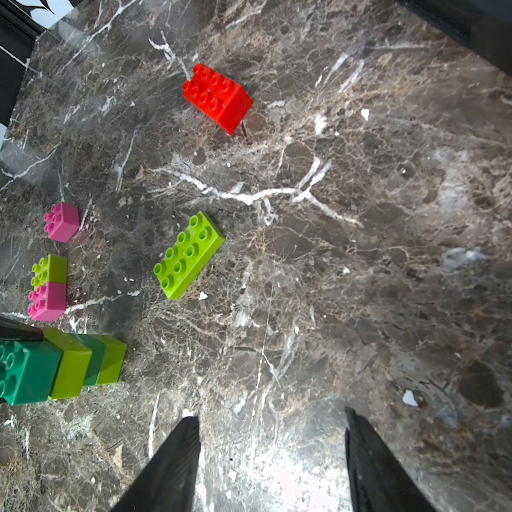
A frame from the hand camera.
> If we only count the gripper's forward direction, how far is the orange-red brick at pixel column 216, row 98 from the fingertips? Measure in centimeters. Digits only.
20.3
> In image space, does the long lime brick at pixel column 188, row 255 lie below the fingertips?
no
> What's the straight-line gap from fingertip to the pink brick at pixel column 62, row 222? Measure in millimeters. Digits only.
349
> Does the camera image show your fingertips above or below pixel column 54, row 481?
above
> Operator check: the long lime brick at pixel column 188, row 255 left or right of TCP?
left
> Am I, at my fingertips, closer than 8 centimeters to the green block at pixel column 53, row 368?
no
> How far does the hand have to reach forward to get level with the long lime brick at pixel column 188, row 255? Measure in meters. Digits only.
0.138
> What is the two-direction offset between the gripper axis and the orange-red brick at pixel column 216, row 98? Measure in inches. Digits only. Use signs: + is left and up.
[1.8, 3.8]
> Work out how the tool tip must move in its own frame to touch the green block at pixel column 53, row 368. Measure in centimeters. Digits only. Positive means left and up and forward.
[14.6, -5.7, 7.9]
